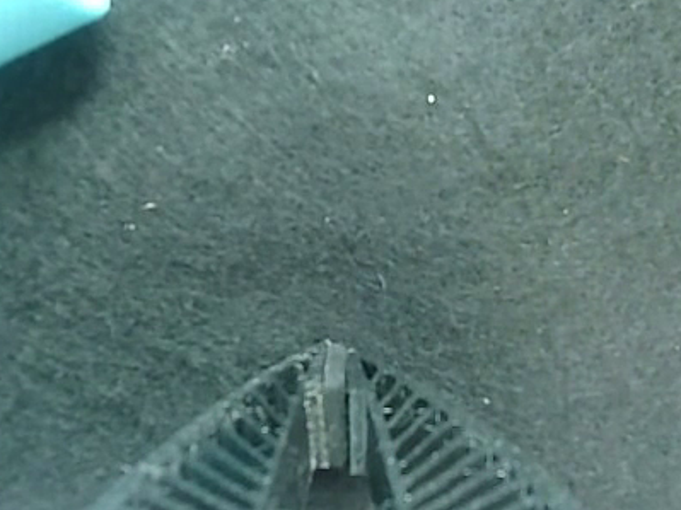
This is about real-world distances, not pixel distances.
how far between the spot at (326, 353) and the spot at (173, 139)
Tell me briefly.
roughly 4.4 centimetres
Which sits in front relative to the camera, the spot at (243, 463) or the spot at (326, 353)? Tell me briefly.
the spot at (243, 463)
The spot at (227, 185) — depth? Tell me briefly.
Maybe 13.3 centimetres.
